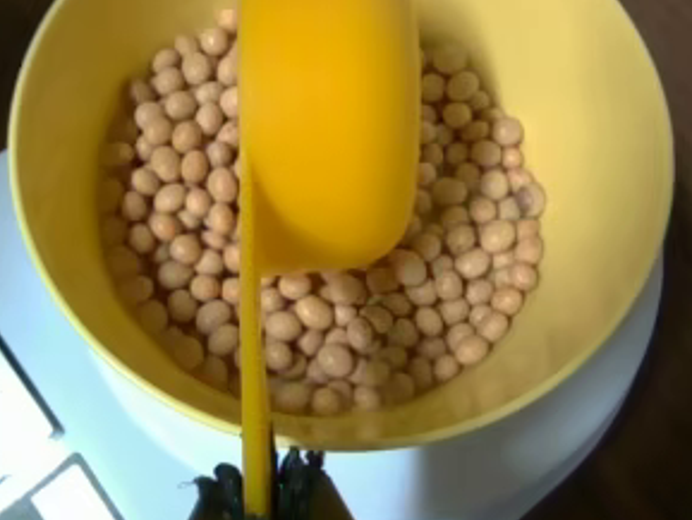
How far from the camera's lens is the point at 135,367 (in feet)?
0.433

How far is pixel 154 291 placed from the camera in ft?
0.516

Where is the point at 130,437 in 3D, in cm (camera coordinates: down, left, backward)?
(4.1, 5.0, -17.6)

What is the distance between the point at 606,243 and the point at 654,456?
0.085 meters

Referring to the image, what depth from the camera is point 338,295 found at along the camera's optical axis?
6.51 inches

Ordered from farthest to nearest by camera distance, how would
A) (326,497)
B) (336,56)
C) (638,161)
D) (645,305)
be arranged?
(645,305)
(638,161)
(336,56)
(326,497)

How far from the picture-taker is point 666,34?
0.259 m

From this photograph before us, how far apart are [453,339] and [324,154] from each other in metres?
0.058

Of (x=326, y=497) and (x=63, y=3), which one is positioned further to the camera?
(x=63, y=3)

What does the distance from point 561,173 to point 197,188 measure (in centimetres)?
7.7

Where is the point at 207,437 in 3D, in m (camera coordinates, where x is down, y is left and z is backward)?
(0.041, 0.032, -0.176)

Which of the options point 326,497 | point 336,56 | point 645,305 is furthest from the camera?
point 645,305

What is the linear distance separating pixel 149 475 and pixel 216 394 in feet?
0.128

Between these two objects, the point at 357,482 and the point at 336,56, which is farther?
the point at 357,482

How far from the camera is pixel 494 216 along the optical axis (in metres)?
0.176

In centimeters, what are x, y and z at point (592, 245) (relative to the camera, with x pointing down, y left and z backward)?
(-0.3, -4.7, -15.9)

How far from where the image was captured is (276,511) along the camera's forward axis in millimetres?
88

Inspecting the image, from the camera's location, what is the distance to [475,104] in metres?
0.180

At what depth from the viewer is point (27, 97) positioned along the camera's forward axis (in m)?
0.139

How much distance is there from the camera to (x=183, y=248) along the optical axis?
0.159 m

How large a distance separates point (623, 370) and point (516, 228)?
0.040 meters

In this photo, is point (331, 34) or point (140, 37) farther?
point (140, 37)

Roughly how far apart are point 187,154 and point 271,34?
48mm
